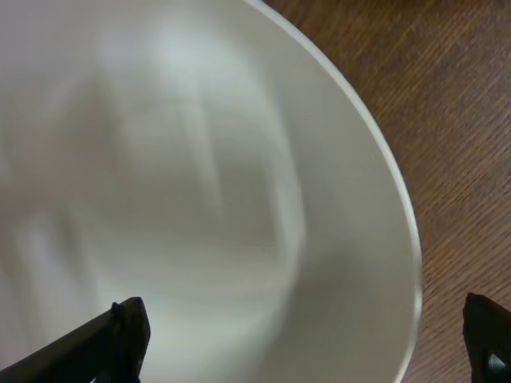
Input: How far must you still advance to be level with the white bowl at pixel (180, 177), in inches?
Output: 3.1 inches.
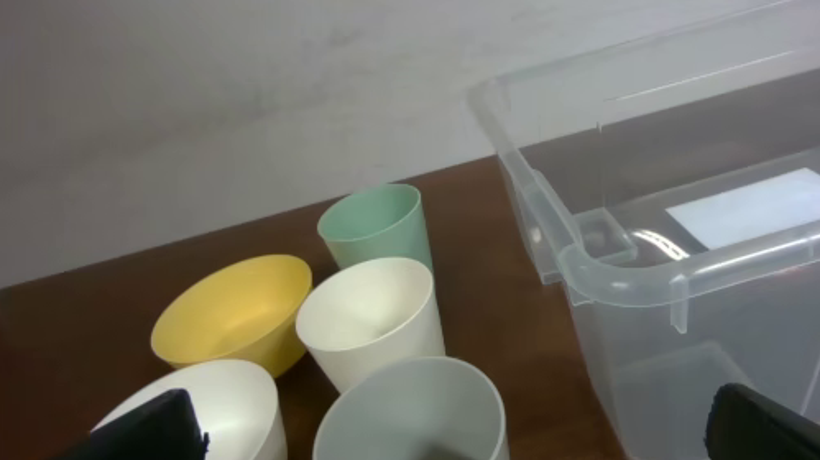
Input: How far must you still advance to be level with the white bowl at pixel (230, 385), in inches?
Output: 7.1 inches.
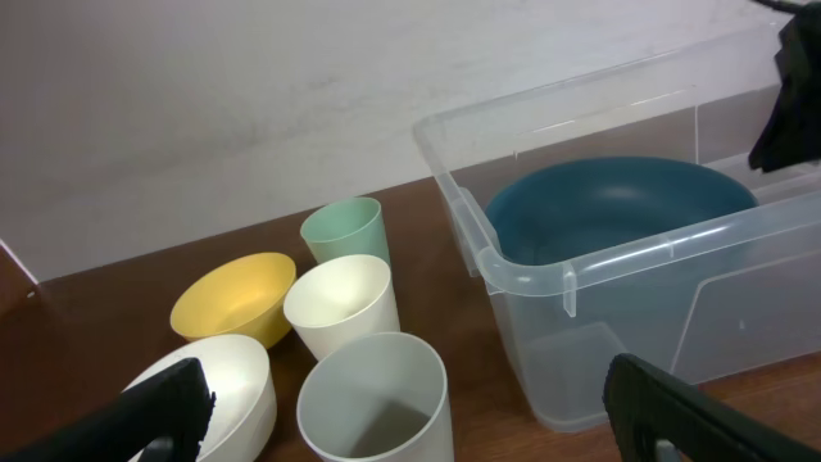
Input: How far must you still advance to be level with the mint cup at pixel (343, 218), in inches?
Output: 11.6 inches.
